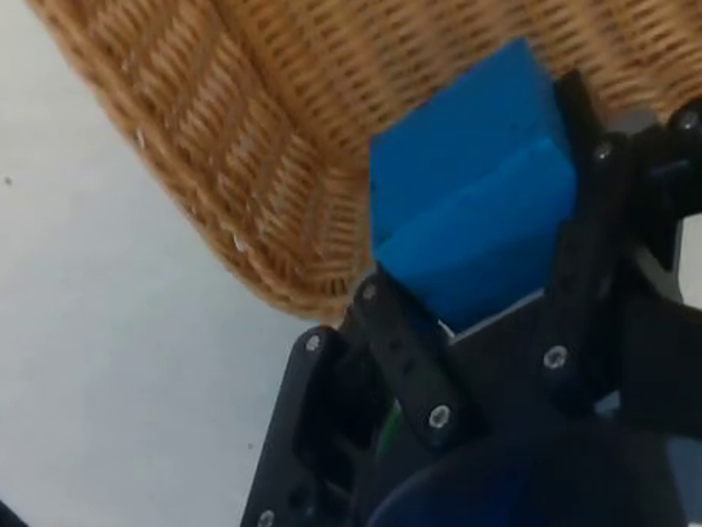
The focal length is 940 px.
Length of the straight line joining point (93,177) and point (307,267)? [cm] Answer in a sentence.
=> The distance is about 12.2 centimeters.
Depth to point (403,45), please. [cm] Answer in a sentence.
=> Its depth is about 33.7 centimeters.
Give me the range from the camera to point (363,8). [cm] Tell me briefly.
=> Looks like 33.2 centimeters.
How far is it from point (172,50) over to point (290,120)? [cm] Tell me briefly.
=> ~5.6 centimeters
